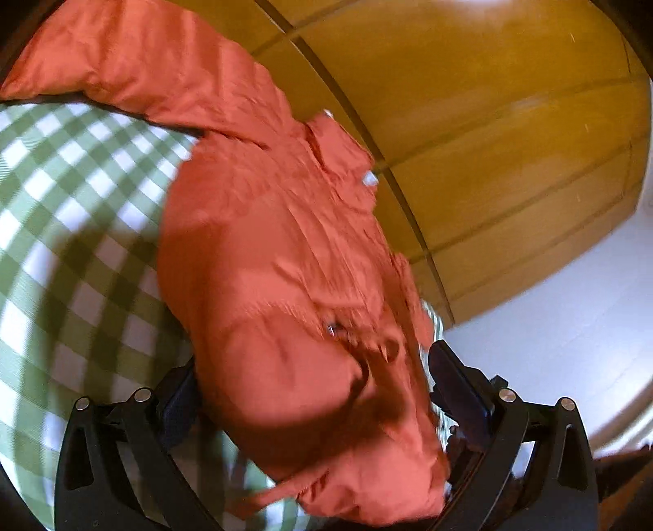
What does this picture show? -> An orange jacket lies on a green and white checked cloth beside panelled wood, with black gripper jaws at the bottom of the view.
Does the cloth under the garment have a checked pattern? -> Yes, it does.
How much distance separates the camera from the wooden panelled headboard at pixel [469, 143], in mm? -> 514
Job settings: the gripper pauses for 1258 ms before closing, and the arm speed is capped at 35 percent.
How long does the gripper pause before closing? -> It pauses for 1258 ms.
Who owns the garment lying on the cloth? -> The photo can't tell us who owns it.
